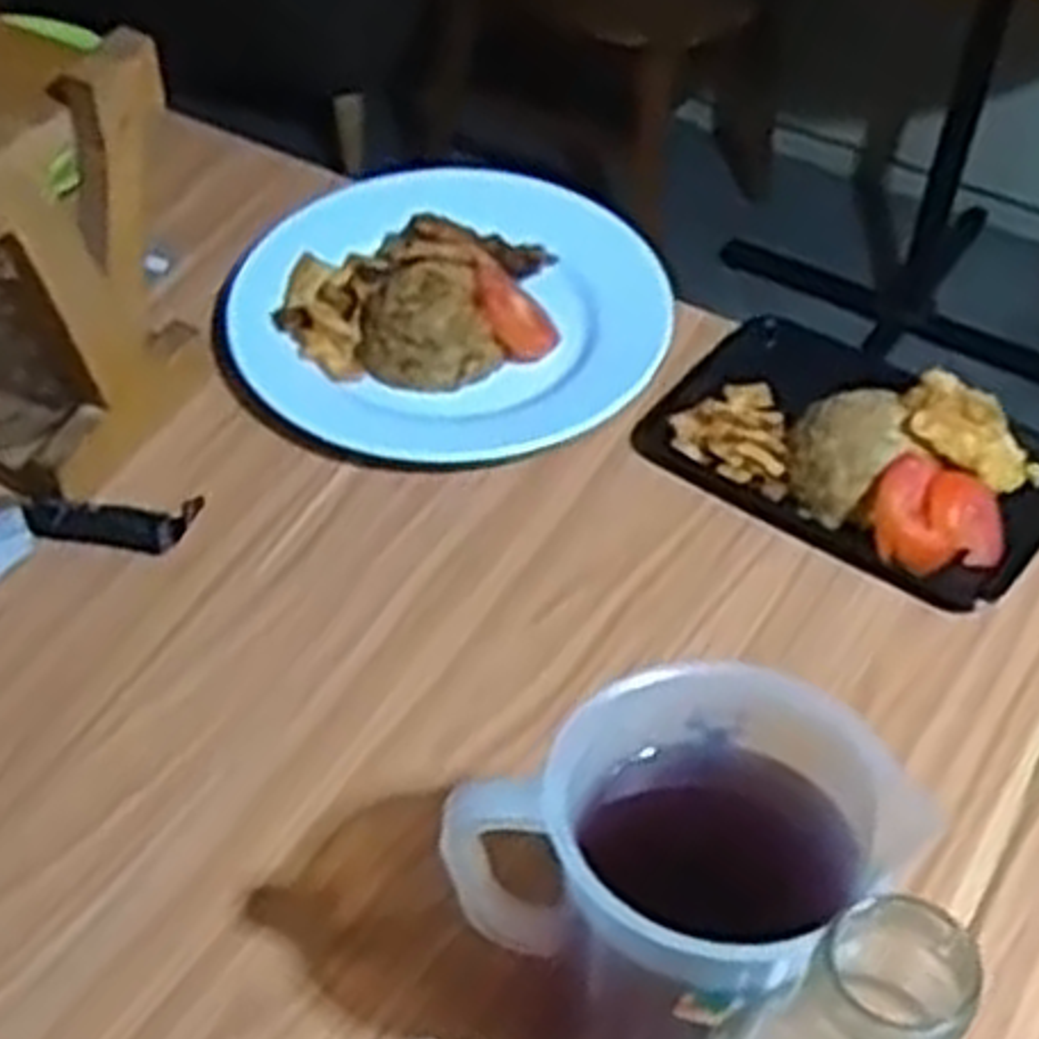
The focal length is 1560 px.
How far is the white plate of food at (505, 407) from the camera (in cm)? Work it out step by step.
Opposite edges: (218, 316), (674, 316)
Real size ≈ 26.7 cm
Size in pixels = 674 − 218 = 456 px
Distance from the camera = focal length × real size / size in pixels = 1560 × 26.7 / 456 = 91.3 cm
